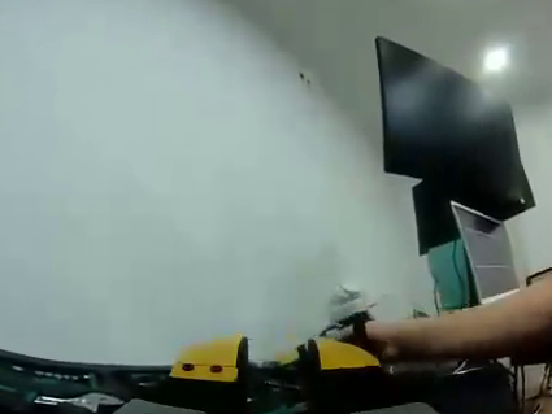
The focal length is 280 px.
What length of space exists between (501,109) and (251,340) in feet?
3.763

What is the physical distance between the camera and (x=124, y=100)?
0.679 meters

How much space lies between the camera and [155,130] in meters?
0.746

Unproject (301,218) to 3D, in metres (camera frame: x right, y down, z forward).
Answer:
(0.110, 0.049, 1.168)

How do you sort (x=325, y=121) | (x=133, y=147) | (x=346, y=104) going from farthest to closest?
(x=346, y=104) > (x=325, y=121) > (x=133, y=147)

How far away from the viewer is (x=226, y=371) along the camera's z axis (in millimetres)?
79

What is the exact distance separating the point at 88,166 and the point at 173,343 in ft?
1.610

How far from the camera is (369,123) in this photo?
2.240 m

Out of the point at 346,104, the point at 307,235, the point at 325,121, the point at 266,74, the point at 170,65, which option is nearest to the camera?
the point at 170,65

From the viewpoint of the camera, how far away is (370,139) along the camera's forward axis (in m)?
2.237

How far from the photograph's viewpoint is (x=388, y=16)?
1.312 meters

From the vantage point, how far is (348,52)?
63.96 inches

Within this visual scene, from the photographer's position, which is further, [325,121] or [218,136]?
[325,121]

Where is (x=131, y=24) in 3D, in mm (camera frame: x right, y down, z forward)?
(-529, -674, 739)

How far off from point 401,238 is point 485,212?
151.8 centimetres

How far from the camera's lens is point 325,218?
131.2 centimetres

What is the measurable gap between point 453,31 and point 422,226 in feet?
4.601

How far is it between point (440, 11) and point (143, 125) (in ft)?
5.937

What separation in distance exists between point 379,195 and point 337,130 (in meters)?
0.604

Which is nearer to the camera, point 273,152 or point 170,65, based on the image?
point 170,65

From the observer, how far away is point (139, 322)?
21.87 inches

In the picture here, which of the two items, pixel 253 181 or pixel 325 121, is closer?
pixel 253 181

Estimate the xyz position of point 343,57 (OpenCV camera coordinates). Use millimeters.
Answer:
(464, -1040, 1669)
